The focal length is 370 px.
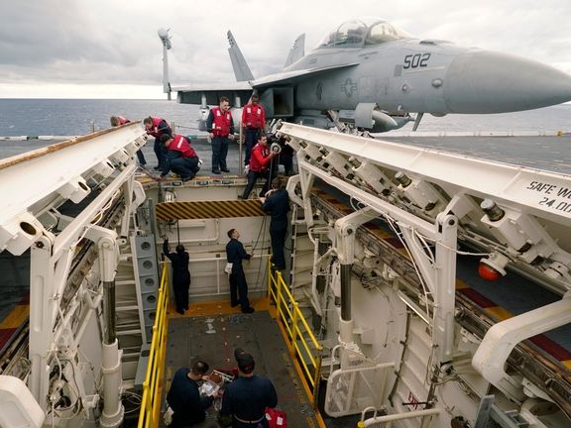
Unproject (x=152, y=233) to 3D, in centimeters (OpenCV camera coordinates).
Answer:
(-353, 51, 956)

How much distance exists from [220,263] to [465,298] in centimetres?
715

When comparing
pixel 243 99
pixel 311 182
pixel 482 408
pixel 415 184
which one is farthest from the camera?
pixel 243 99

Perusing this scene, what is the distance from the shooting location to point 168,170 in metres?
9.56

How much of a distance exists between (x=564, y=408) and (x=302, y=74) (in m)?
9.93

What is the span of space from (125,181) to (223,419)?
4.01 meters

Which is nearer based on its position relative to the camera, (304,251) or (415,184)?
(415,184)

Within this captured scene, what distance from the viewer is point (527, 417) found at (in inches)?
136

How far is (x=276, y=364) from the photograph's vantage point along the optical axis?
24.9 ft

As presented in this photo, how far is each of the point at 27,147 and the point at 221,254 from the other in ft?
19.5

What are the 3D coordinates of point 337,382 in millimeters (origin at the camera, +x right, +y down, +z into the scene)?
(808, 2683, 6007)

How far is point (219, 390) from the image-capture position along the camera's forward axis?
6418 millimetres

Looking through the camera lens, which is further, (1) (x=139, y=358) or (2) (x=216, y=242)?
(2) (x=216, y=242)

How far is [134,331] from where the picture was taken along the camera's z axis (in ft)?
27.4

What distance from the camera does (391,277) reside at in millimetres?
5545

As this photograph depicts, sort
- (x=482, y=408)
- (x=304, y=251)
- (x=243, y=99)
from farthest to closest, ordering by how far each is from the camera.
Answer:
(x=243, y=99) > (x=304, y=251) > (x=482, y=408)

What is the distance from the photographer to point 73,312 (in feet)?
12.8

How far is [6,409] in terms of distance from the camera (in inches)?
76.6

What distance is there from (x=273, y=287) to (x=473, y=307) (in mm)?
6595

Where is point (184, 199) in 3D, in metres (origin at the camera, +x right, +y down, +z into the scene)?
(-2.85, -0.40, 10.26)

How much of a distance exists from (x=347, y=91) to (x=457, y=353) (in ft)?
25.0

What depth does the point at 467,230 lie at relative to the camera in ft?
13.7

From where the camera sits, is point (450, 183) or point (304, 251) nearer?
point (450, 183)
